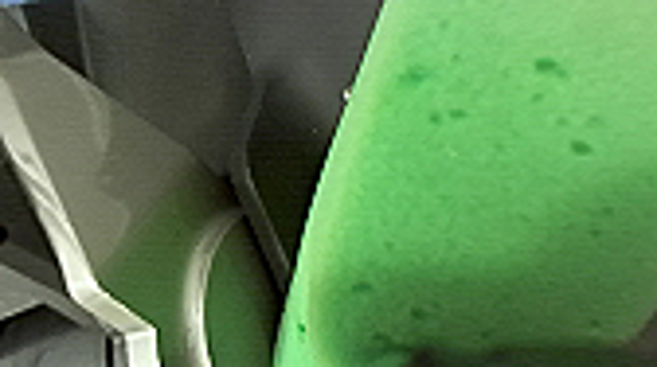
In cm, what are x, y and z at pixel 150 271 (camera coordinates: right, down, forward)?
(-5.9, 2.9, 11.8)

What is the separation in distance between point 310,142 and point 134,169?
0.084 m

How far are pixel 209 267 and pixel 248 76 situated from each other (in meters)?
0.136

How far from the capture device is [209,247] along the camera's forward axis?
0.448 feet

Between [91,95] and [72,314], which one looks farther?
[91,95]

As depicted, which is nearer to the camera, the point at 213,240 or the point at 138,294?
the point at 138,294

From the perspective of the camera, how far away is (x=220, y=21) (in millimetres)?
233

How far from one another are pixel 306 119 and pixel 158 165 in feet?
0.247

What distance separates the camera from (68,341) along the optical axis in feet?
0.498

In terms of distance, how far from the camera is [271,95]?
17.6 centimetres

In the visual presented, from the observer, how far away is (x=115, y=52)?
0.298 m

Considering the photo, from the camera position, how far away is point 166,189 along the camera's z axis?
0.138m

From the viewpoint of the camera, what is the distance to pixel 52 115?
12.6 centimetres

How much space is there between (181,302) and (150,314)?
1.1 cm

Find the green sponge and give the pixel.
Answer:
[490, 177]

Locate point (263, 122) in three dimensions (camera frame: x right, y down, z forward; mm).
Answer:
(-27, -31, 165)

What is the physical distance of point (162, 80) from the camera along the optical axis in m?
0.265

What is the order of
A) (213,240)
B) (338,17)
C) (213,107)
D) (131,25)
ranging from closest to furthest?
(213,240) < (338,17) < (213,107) < (131,25)
